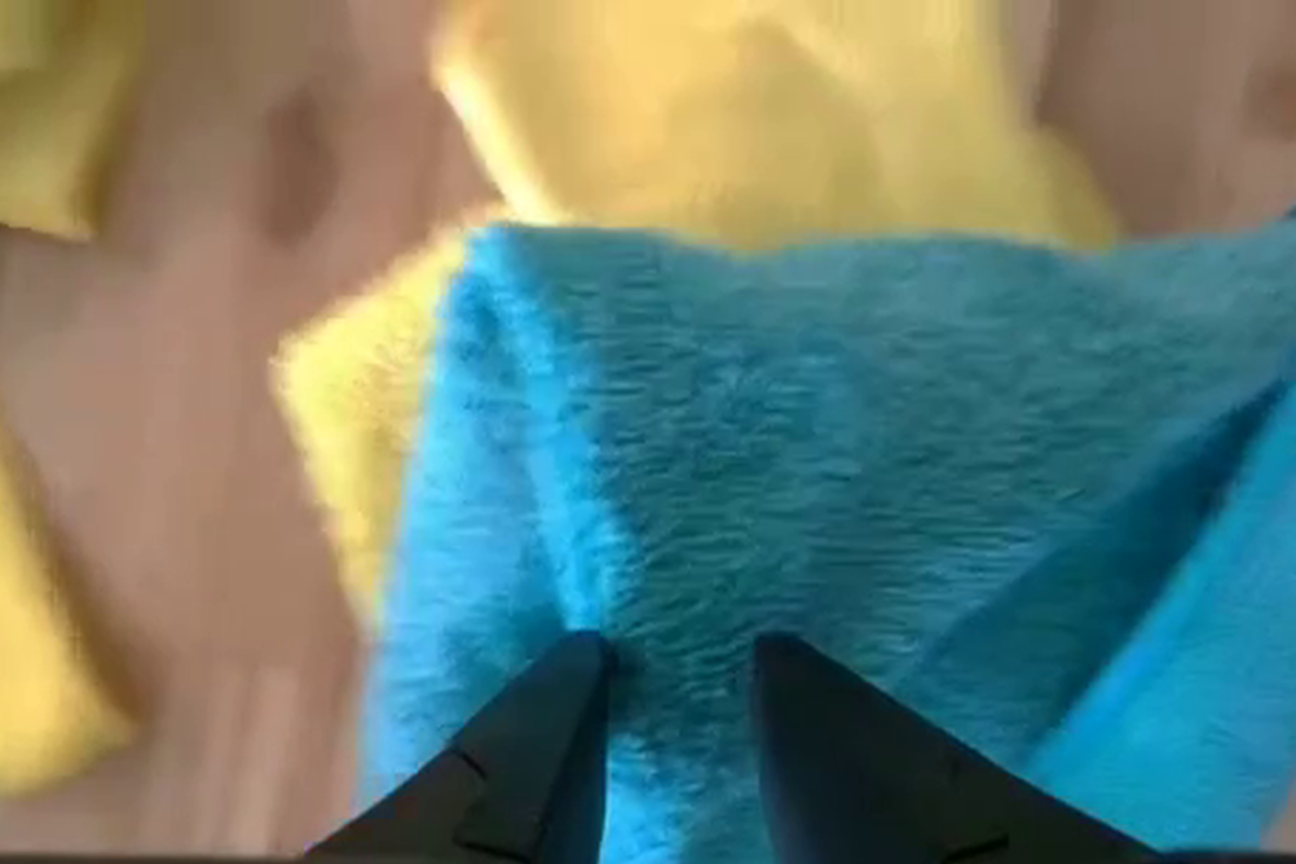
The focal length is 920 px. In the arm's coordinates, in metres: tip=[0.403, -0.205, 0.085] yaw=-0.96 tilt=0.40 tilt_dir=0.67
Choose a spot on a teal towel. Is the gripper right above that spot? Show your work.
Teal towel: at (672, 572)
Going straight down, the gripper lands at: (691, 680)
Gap right in the image: about -0.002 m
Gap up in the image: about 0.013 m
Image right, in the arm's axes = (cos(yaw), sin(yaw)) = (cos(-0.96), sin(-0.96)) = (0.574, -0.819)
Image up, in the arm's axes = (-sin(yaw), cos(yaw)) = (0.819, 0.574)
Move = gap right * image right + gap up * image up = -0.002 * (0.574, -0.819) + 0.013 * (0.819, 0.574) = (0.009, 0.009) m
New position = tip + move = (0.403, -0.205) + (0.009, 0.009) = (0.412, -0.196) m
Distance to move = sqrt(0.009^2 + 0.009^2) = 0.013 m
Lined up (within 0.02 m)? 0.013 < 0.02, so yes
